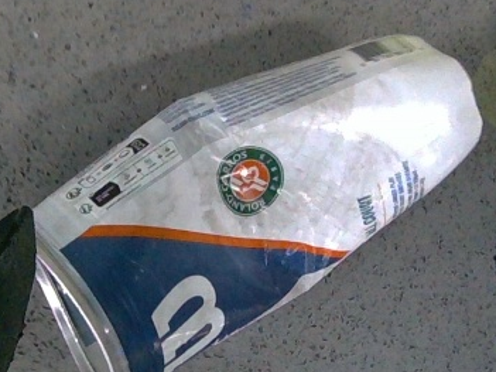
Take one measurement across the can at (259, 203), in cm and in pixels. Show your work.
Real size ≈ 8.9 cm
Endpoints: (192, 96), (311, 286)
Apparent size = √((311 - 192)² + (286 - 96)²) = 224 px
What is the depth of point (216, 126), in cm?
21.3
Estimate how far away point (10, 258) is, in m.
0.089
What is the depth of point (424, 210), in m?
0.314
